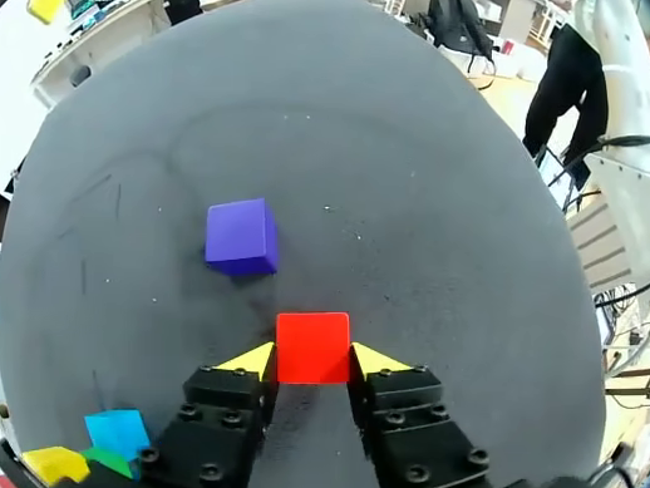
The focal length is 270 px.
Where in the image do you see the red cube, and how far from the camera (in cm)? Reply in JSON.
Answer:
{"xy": [314, 344], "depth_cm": 10.3}

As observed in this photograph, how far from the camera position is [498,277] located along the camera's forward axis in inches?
5.50

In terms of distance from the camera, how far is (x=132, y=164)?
182mm

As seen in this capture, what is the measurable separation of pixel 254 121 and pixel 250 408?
0.635 feet

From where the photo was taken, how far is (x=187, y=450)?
44mm

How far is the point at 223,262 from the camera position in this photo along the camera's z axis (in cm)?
12.2

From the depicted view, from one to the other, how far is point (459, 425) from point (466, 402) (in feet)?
0.051

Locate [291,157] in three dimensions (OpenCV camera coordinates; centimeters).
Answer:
(-2.2, -5.9, 17.3)

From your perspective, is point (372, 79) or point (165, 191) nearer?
point (165, 191)

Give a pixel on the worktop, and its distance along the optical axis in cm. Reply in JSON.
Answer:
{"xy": [400, 191], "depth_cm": 16.1}

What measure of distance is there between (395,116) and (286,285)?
15.0cm

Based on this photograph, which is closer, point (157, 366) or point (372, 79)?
point (157, 366)

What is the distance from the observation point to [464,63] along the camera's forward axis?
1171 millimetres

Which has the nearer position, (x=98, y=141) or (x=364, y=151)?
(x=364, y=151)

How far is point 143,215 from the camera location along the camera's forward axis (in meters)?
0.164

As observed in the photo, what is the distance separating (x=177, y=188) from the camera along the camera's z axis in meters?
0.169

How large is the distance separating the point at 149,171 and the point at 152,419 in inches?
7.43

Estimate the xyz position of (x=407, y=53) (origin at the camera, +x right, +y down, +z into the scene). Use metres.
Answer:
(0.091, -0.204, 0.219)

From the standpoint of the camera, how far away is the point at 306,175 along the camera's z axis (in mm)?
167

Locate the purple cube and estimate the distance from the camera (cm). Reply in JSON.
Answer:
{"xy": [242, 236], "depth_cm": 12.1}
